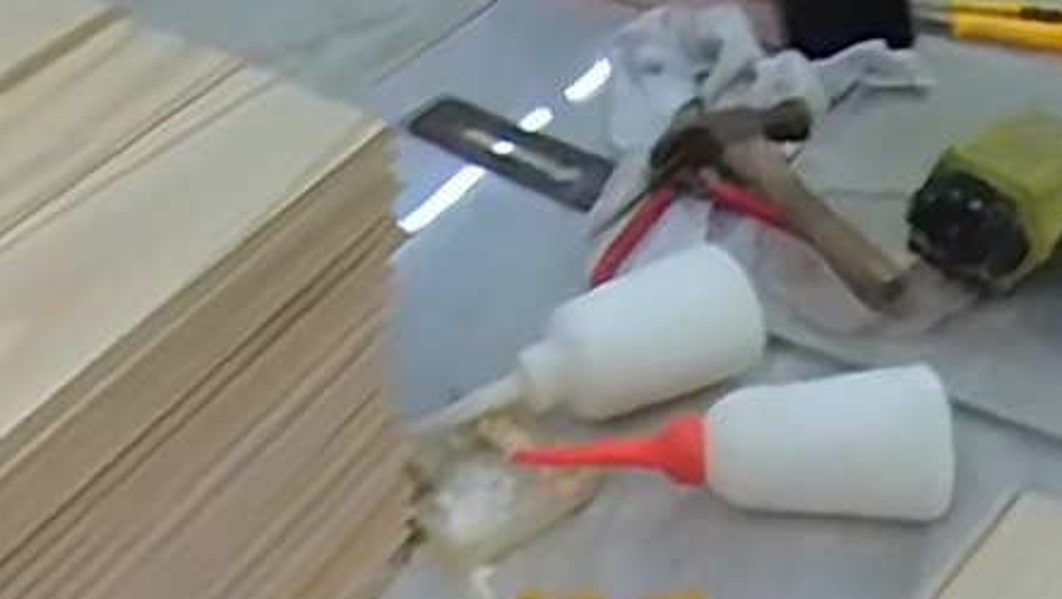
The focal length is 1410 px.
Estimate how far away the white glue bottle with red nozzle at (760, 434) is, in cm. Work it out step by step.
Endpoints: (517, 451), (955, 448)
True size: about 18.5 cm
Size in pixels = sqrt((955 - 517)^2 + (451 - 448)^2) = 438 px
Distance from the camera = focal length * true size / size in pixels = 1410 * 18.5 / 438 = 59.6 cm
